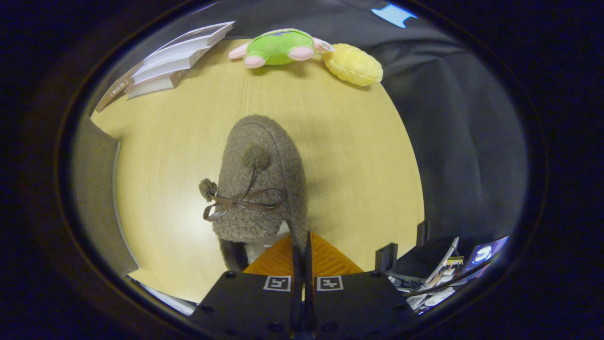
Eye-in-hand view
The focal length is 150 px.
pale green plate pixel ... no pale green plate in this image
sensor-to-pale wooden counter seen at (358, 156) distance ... 27.6 cm
